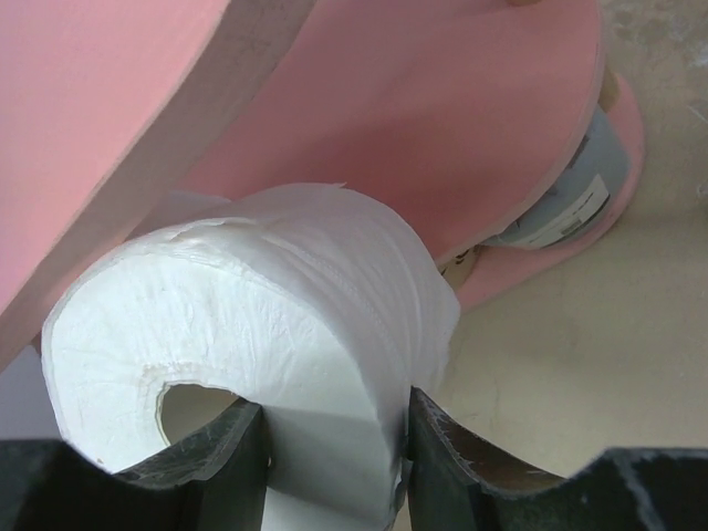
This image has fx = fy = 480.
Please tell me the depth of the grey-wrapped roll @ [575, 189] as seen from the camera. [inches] 10.2 inches
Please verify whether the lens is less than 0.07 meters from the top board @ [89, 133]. no
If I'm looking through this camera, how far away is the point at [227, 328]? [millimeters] 114 millimeters
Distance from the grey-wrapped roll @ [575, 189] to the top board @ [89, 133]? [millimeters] 236 millimeters
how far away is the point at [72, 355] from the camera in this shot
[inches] 5.2 inches
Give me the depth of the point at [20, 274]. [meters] 0.126 meters
